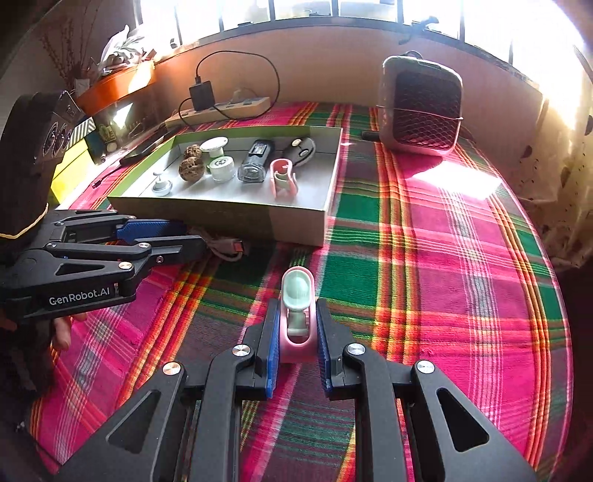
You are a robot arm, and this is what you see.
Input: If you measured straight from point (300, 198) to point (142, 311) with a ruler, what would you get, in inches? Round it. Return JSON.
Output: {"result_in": 6}
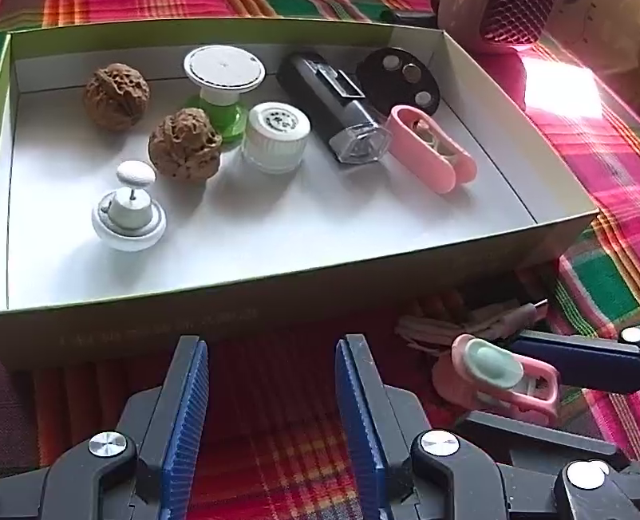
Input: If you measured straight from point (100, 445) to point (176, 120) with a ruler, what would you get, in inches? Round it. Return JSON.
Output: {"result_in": 5}
